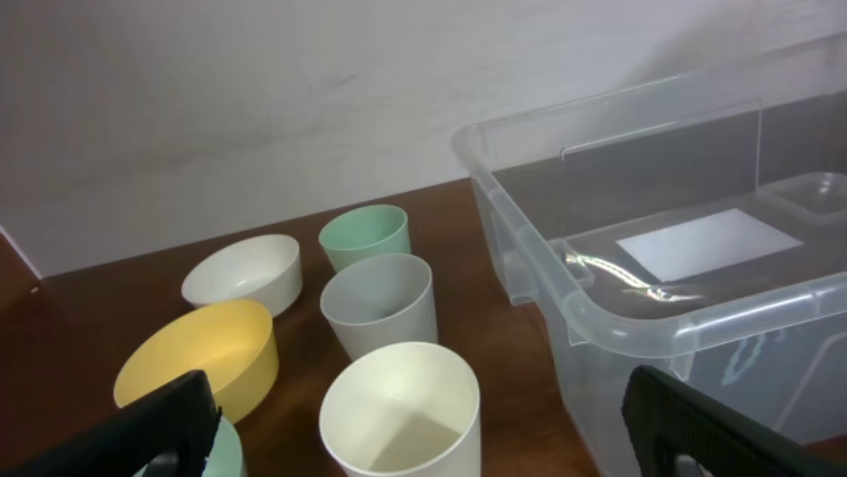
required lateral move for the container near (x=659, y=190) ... right
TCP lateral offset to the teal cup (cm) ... left by 5.5
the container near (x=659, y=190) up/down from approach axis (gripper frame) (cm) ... down by 6.8
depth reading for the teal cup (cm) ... 39.9
